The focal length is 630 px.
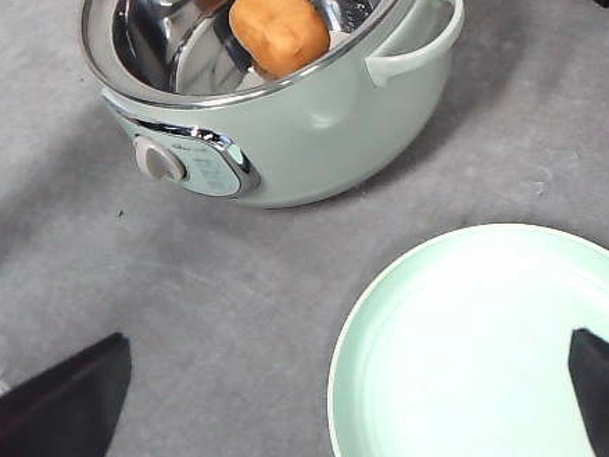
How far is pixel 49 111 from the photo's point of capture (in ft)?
2.019

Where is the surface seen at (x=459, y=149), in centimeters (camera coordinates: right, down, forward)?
(11.3, -5.8, 44.8)

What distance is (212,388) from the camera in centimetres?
42.3

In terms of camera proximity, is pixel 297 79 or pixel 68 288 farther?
pixel 68 288

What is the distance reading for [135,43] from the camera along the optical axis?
1.508ft

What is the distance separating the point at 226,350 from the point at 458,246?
6.70 inches

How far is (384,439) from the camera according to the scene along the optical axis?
363 mm

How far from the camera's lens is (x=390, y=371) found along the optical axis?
14.94 inches

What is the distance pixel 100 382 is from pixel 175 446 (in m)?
0.335

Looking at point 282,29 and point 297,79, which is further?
point 282,29

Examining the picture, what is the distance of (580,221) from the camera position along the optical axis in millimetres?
394

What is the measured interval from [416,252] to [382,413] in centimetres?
9.9

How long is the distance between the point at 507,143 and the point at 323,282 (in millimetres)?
164

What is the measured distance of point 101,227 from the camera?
20.57 inches

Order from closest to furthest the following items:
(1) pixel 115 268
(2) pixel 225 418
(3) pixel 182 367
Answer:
(2) pixel 225 418, (3) pixel 182 367, (1) pixel 115 268

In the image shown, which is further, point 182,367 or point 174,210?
point 174,210

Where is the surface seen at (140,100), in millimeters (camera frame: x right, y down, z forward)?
(-99, -78, 386)

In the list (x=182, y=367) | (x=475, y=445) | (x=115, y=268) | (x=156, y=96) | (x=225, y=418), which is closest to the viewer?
(x=475, y=445)

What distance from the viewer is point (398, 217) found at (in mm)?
438

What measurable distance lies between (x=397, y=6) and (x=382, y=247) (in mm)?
161

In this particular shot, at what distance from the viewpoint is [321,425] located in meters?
0.387

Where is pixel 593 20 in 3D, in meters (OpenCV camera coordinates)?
(0.222, -0.160, 0.464)

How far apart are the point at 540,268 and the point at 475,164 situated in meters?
0.096
